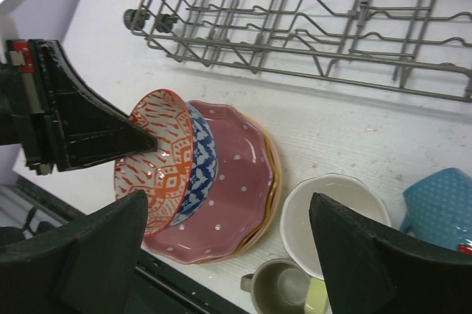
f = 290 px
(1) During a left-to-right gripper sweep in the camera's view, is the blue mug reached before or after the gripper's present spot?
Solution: after
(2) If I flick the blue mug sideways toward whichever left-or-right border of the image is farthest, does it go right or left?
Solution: left
